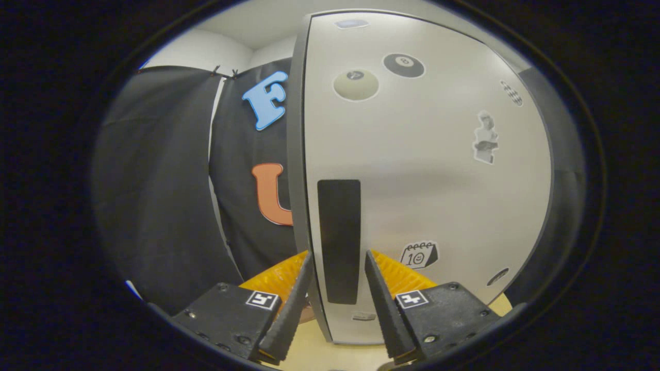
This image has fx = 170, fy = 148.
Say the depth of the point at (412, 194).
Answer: About 12.3 centimetres
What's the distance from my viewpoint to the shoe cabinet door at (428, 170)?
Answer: About 11.8 centimetres
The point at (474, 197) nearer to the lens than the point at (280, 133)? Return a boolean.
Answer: True
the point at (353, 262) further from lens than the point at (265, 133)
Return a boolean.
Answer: False
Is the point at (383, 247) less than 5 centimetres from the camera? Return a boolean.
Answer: False
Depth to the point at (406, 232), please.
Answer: About 12.7 centimetres
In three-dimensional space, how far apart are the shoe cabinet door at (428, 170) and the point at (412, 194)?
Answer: About 2.6 centimetres
